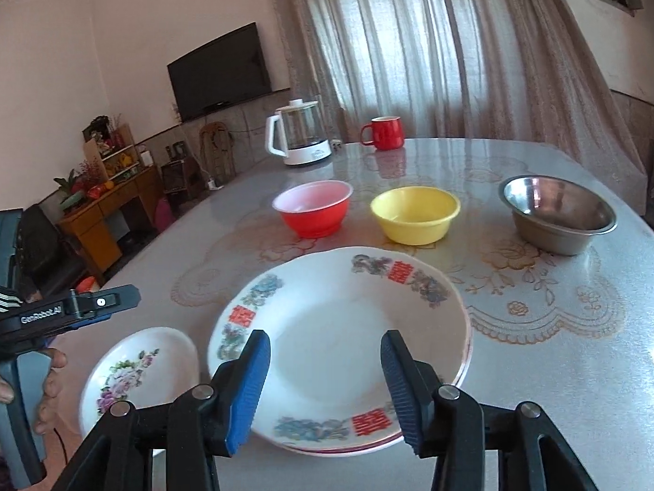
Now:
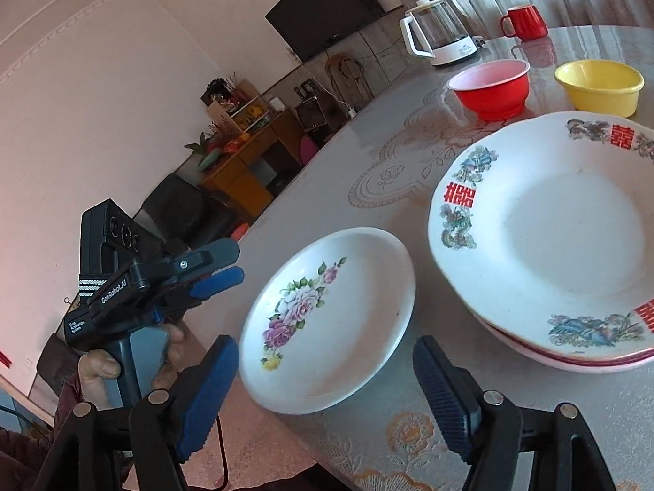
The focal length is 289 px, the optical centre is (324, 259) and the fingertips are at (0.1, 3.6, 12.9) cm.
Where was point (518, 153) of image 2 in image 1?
[302, 282]
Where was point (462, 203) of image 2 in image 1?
[242, 324]
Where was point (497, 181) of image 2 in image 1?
[277, 305]
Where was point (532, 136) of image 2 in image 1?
[319, 267]
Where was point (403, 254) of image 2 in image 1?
[194, 356]
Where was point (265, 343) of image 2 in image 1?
[99, 409]
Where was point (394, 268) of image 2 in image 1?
[188, 366]
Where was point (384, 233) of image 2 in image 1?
[185, 337]
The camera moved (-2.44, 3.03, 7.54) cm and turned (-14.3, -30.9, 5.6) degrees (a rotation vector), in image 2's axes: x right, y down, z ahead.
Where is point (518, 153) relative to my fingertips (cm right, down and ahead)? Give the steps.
Same point in image 1: (302, 282)
Lens distortion: too large to triangulate
Depth by eye ≈ 17.4 cm
Right of the camera ≈ 14.9 cm
Down from the camera ≈ -8.1 cm
From the fingertips = (right, down, depth) - fingertips = (14.9, -8.1, 17.4) - (0.1, 3.6, 12.9) = (14.8, -11.7, 4.5) cm
Between the fingers? no
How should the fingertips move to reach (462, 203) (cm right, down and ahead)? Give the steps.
Same point in image 1: (242, 324)
Lens distortion: too large to triangulate
Depth by eye ≈ 17.2 cm
Right of the camera ≈ 9.1 cm
Down from the camera ≈ -3.7 cm
From the fingertips = (right, down, depth) - fingertips = (9.1, -3.7, 17.2) - (0.1, 3.6, 12.9) = (9.0, -7.3, 4.3) cm
Between the fingers? no
